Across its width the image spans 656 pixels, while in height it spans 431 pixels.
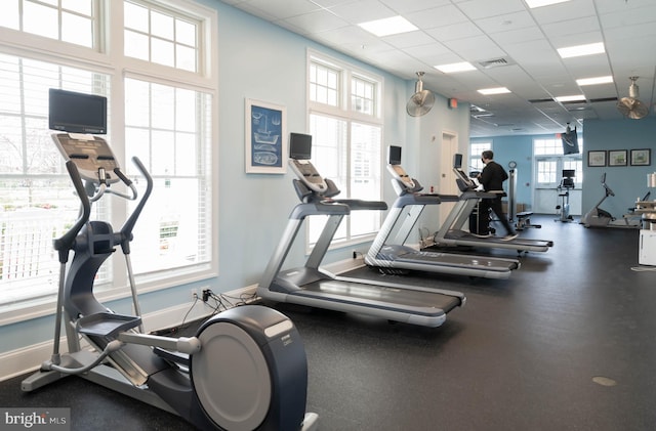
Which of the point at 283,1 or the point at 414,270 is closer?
the point at 283,1

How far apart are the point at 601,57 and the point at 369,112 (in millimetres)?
3331

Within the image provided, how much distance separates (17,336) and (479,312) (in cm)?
385

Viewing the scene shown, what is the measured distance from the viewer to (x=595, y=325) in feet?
13.5

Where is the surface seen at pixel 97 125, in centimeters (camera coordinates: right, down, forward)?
(-145, -57, 288)

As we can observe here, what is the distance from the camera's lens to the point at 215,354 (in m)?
2.20

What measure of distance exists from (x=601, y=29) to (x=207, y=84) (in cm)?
446

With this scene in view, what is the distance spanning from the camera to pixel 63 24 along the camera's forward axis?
133 inches

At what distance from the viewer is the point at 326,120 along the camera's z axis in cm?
609

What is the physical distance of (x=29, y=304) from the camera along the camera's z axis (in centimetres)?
315

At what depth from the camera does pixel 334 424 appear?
244cm

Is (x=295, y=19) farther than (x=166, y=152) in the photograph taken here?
Yes

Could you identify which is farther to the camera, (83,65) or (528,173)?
(528,173)

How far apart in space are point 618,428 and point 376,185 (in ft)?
16.8

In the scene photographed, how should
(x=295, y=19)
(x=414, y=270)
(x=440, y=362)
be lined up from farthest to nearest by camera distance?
1. (x=414, y=270)
2. (x=295, y=19)
3. (x=440, y=362)

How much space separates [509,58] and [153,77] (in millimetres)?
4989

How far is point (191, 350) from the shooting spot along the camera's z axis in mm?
2230

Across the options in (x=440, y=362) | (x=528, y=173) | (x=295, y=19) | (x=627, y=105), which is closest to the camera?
(x=440, y=362)

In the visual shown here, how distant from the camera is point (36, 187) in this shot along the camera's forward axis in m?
3.22

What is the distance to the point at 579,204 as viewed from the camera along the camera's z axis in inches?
647

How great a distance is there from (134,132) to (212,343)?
90.0 inches

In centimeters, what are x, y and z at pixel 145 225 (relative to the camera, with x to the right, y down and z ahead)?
(-155, 9, 389)

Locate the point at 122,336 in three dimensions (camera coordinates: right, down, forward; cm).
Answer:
(-115, 68, 257)
